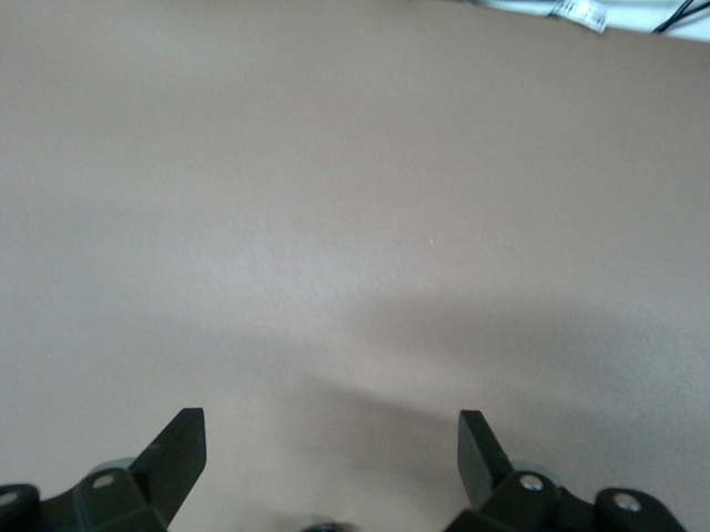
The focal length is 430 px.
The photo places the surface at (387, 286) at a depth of 25 centimeters.
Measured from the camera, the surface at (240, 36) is 28 centimeters away.
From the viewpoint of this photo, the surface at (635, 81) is 25 centimeters away.
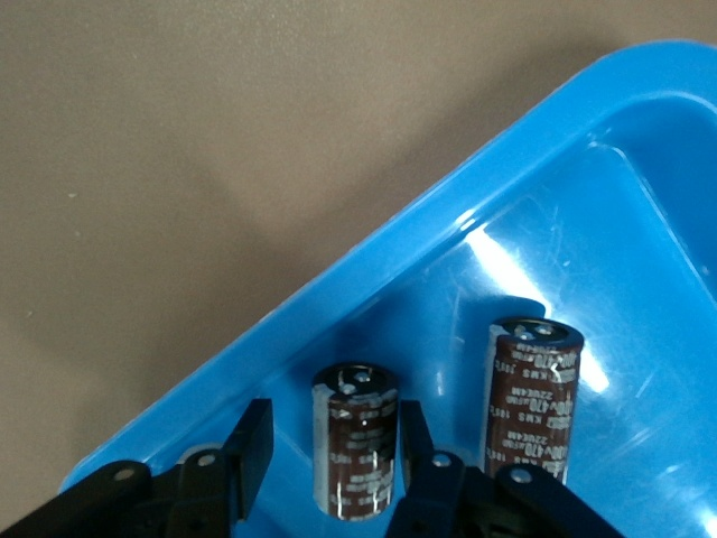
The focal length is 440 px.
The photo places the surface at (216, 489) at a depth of 10 centimeters.
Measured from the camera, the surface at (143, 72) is 14 centimeters away.
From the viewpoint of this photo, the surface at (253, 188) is 15 centimeters away.
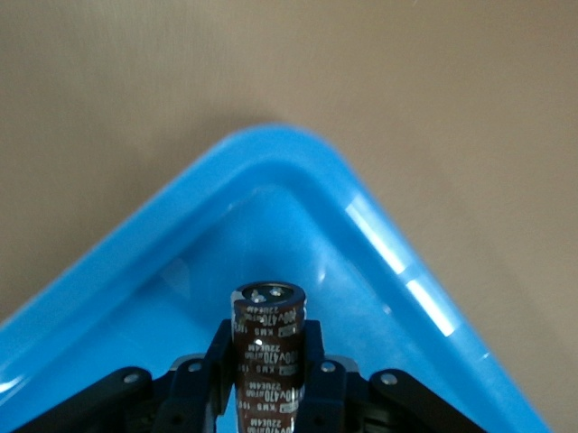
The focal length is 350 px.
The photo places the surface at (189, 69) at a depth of 16 centimeters.
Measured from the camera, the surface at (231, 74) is 16 centimeters away.
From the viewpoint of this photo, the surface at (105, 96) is 16 centimeters away.
